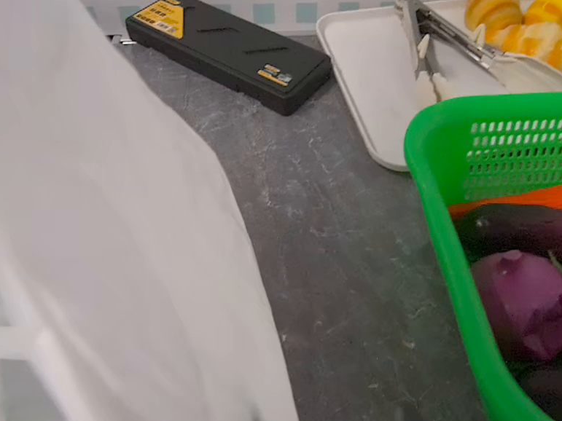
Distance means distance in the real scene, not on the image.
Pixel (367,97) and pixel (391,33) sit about 129 millimetres from each other.
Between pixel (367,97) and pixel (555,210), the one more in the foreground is pixel (555,210).
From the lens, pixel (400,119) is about 501 millimetres away.
